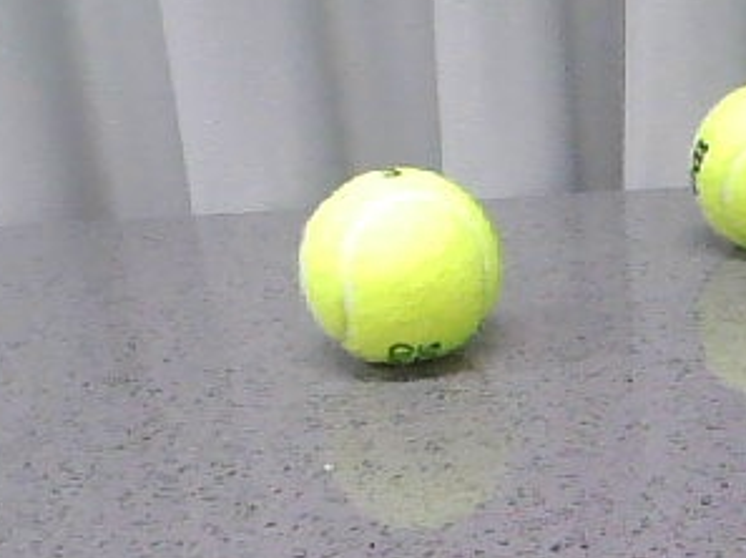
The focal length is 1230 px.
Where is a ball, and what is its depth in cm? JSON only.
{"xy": [400, 262], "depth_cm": 41.6}
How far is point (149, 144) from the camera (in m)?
0.677
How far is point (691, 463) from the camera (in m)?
0.360
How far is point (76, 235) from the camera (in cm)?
67.5
